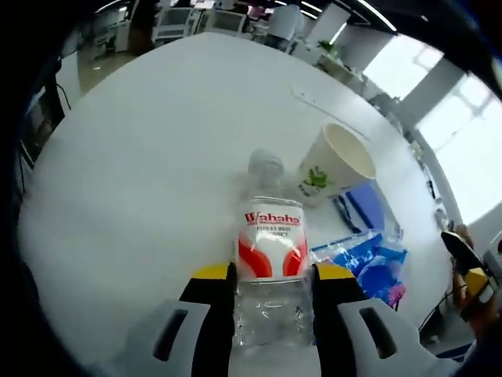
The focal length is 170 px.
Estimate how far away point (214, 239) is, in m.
0.138
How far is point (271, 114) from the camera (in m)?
0.263
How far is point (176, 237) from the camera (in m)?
0.125
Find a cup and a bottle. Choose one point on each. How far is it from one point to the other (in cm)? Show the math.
Cup: at (337, 164), depth ≈ 13.2 cm
Bottle: at (272, 313), depth ≈ 11.8 cm
Gap in the image plane ≈ 14.0 cm
Depth gap = 13.2 − 11.8 = 1.4 cm
Total distance = √(gap in the image plane² + depth gap²) = √(14.0² + 1.4²) = 14.1 cm
